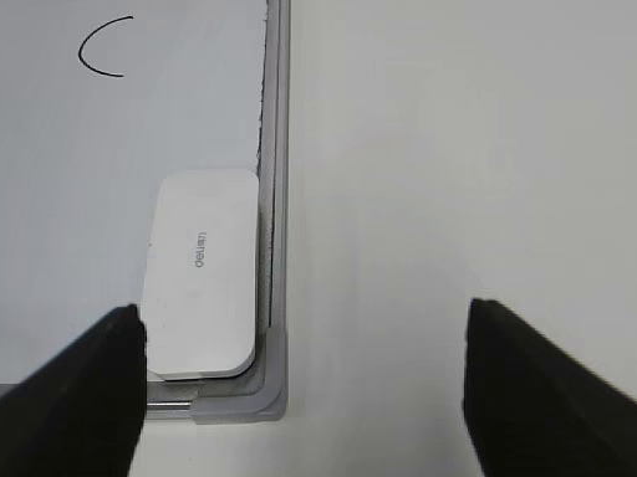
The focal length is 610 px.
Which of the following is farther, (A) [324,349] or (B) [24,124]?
(B) [24,124]

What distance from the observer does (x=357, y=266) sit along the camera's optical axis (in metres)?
0.352

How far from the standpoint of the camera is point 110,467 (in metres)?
0.102

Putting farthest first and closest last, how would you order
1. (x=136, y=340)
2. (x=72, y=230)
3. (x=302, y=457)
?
(x=72, y=230)
(x=302, y=457)
(x=136, y=340)

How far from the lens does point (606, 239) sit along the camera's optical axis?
358 millimetres

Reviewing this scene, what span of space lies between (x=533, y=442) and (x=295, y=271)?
0.263 metres

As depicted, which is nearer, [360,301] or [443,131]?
[360,301]

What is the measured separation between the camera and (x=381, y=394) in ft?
1.018

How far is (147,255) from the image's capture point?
342mm

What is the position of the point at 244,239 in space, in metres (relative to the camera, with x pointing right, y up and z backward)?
(-0.042, 0.000, -0.344)

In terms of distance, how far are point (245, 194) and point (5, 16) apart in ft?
0.941

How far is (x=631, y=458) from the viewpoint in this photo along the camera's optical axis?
7.1 centimetres

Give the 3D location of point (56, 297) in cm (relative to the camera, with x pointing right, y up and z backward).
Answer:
(-14.5, -3.3, -33.8)

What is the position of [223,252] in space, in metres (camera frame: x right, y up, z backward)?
(-0.053, -0.008, -0.338)

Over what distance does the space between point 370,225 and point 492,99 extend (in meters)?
0.138

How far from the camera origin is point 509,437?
10.0 cm

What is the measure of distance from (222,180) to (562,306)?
206 mm

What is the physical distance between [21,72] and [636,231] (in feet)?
1.413

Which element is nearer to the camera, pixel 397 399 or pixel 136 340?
pixel 136 340

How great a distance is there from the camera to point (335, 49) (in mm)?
460

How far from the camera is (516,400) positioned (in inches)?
3.81

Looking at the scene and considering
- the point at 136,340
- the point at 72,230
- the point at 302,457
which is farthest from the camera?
the point at 72,230

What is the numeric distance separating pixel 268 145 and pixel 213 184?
5.0cm
